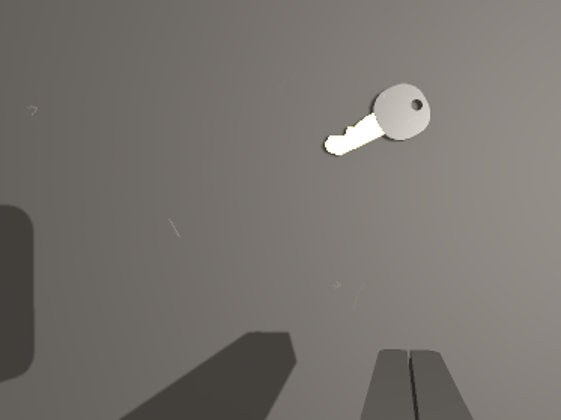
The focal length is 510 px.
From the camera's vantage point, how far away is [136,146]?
0.18 m

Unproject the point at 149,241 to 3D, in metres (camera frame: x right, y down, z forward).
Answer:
(-0.043, 0.010, 0.184)

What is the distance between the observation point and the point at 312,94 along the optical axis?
0.586 ft

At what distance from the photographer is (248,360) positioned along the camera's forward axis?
0.18m

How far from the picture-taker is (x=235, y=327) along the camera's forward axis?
18.0 cm

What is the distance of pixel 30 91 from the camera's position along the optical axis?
0.19m

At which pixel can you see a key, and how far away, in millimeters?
(385, 121), 172 millimeters

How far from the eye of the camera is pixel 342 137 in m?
0.17

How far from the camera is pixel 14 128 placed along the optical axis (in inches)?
7.50

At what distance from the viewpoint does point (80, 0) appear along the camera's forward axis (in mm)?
189
